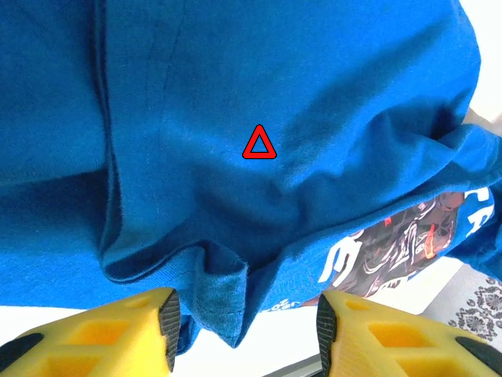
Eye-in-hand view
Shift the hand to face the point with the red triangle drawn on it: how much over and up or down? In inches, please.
right: 0.2 inches and up: 1.4 inches

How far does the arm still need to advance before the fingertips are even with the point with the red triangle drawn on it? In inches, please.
1.9 inches

